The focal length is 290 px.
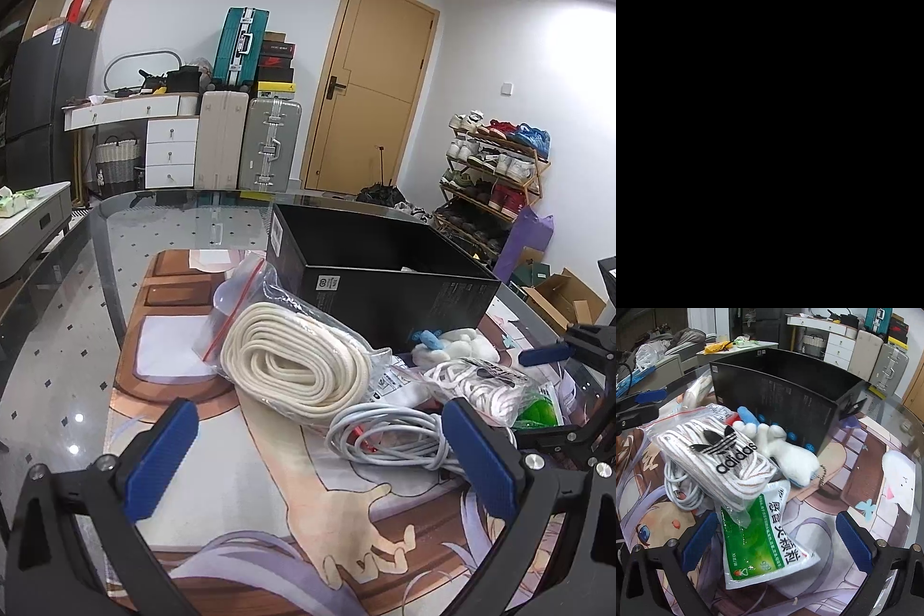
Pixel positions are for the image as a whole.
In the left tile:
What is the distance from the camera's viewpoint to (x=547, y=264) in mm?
1224

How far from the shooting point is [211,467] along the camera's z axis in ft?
0.417

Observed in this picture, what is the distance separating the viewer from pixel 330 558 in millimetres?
98

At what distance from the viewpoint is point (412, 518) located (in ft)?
0.385

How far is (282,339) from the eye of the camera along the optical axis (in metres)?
0.155

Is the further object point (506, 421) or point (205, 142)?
point (205, 142)

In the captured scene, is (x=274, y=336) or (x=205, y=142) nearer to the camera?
(x=274, y=336)

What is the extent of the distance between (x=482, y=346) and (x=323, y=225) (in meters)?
0.184

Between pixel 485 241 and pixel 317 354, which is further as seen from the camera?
pixel 485 241

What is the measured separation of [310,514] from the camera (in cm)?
11.7

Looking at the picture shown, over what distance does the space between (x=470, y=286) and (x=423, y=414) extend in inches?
4.71

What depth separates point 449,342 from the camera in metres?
0.203

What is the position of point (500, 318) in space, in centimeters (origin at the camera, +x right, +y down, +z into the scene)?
(24.9, 1.1, 31.7)

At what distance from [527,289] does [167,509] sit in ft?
4.735

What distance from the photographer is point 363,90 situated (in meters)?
1.944

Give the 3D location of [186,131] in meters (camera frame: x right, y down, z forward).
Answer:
(-0.786, -1.130, 1.501)

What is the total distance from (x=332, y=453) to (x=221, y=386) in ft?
0.257
